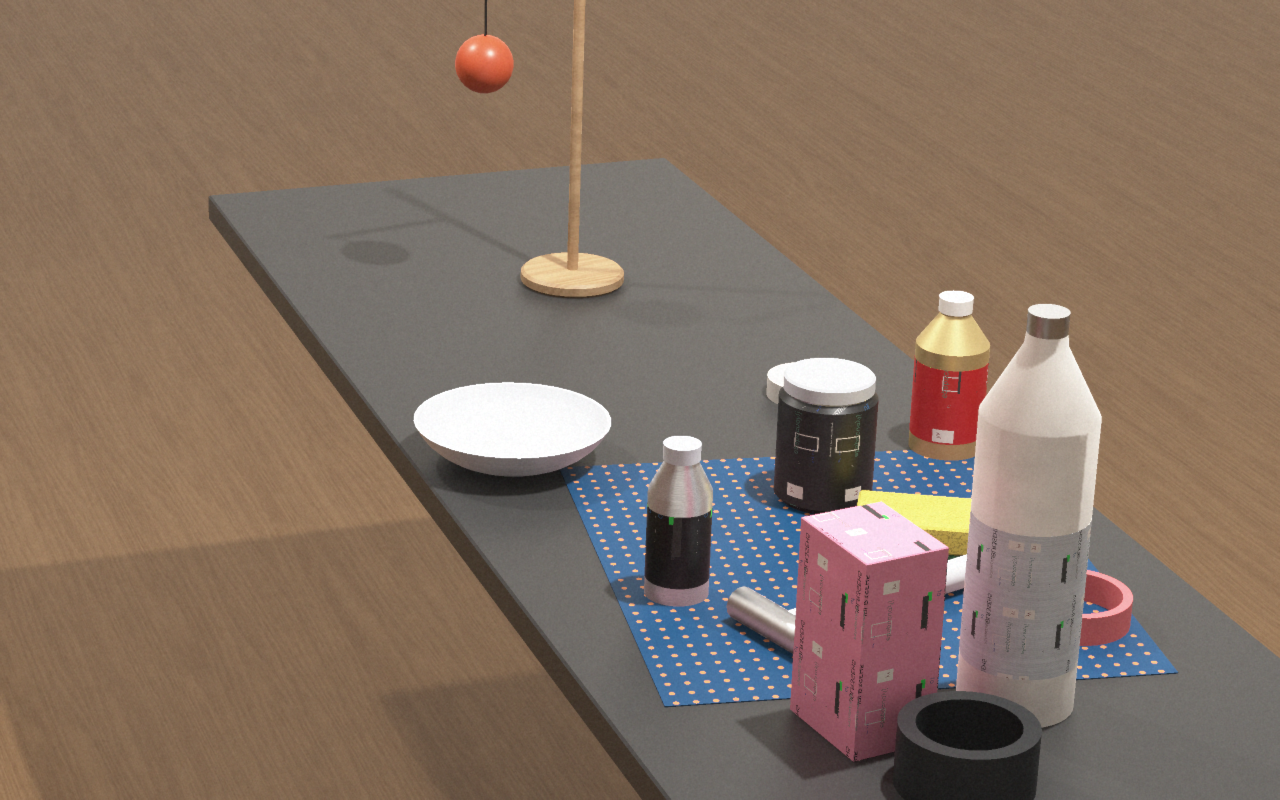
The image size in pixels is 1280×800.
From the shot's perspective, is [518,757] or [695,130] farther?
[695,130]

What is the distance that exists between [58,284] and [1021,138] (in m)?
1.96

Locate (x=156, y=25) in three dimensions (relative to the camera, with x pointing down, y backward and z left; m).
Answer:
(-0.797, -6.458, 1.029)

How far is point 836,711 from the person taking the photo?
2183 millimetres

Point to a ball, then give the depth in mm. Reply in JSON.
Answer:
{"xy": [484, 64], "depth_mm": 2922}

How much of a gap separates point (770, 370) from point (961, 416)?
0.23 m

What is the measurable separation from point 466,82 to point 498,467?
20.15 inches

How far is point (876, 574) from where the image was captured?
2.12 m

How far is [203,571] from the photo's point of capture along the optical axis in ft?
13.06

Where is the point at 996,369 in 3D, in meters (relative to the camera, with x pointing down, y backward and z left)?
(-0.048, -4.752, -0.558)

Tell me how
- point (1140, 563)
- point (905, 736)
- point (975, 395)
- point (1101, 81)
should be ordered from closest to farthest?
1. point (905, 736)
2. point (1140, 563)
3. point (975, 395)
4. point (1101, 81)

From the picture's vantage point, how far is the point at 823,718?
2.20m

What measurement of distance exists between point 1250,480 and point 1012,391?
2310mm

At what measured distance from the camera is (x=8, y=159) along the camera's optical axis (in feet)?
18.27

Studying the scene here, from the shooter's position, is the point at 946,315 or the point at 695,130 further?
the point at 695,130

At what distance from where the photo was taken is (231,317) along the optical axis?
15.918 ft

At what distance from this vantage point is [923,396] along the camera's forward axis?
2.68m

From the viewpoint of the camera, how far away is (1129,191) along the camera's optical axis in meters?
5.62

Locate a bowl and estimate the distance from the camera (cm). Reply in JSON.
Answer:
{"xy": [512, 427], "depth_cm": 271.0}
